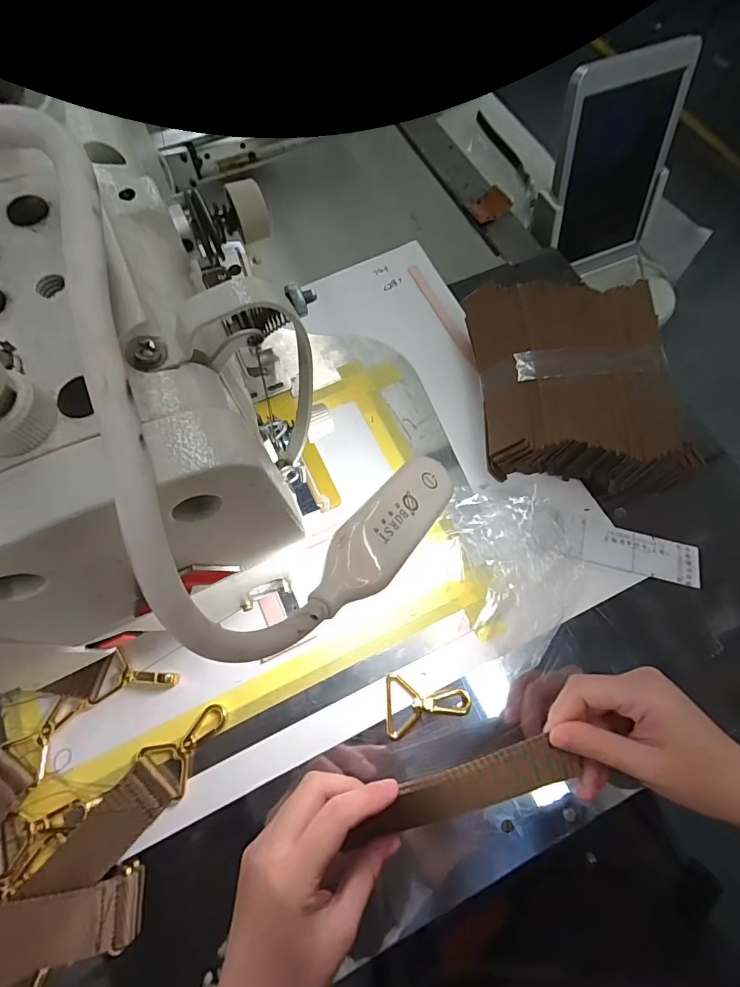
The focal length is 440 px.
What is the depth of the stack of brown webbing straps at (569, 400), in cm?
37.9
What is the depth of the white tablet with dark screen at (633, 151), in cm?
52.0
